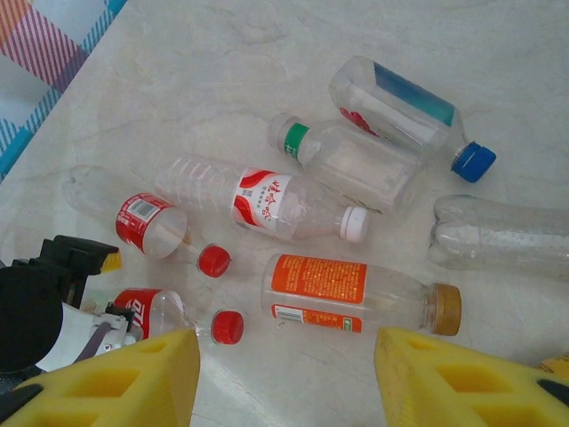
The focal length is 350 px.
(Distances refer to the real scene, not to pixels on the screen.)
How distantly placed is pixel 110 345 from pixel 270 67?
0.357 meters

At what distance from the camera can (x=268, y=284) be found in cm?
29.4

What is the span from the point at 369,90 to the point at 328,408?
295mm

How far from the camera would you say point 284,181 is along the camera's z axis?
1.048ft

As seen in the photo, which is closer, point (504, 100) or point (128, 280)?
point (504, 100)

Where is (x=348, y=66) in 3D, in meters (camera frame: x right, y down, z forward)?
(0.066, -0.145, 0.341)

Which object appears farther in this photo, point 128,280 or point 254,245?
point 128,280

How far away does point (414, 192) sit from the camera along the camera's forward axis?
0.310 m

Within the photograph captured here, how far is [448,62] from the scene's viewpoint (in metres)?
0.365

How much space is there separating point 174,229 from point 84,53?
0.464 metres

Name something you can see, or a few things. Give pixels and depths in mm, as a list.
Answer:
- counter (222, 53): 475 mm
- bottles (329, 289): 280 mm

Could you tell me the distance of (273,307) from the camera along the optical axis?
0.294 m

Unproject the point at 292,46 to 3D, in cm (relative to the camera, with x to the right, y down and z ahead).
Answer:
(1.5, -21.2, 43.9)

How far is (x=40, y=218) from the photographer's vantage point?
0.502 m

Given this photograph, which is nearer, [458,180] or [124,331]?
[124,331]

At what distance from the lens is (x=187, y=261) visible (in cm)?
40.0

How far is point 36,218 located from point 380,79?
0.503m

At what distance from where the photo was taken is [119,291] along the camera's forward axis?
1.376ft
